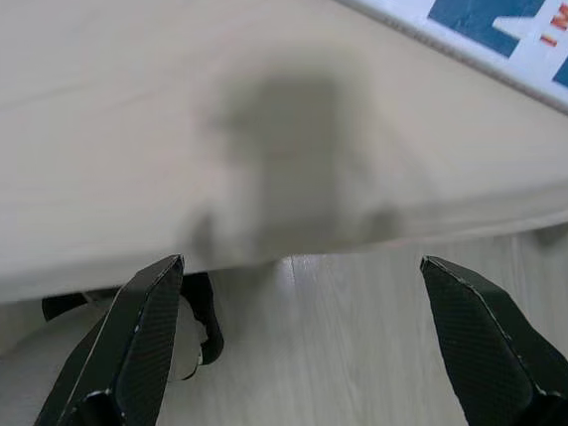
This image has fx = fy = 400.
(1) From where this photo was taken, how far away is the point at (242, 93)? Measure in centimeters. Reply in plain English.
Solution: The camera is separated from the point at (242, 93) by 20.3 cm.
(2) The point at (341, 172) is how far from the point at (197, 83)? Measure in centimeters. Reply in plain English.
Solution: The vector from the point at (197, 83) to the point at (341, 172) has a length of 8.5 cm.
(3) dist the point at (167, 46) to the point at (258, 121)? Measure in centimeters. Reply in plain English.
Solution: Going straight from the point at (167, 46) to the point at (258, 121) covers 6.1 cm.
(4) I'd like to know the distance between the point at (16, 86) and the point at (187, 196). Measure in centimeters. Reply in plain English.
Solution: The estimated distance from the point at (187, 196) to the point at (16, 86) is 10.6 cm.
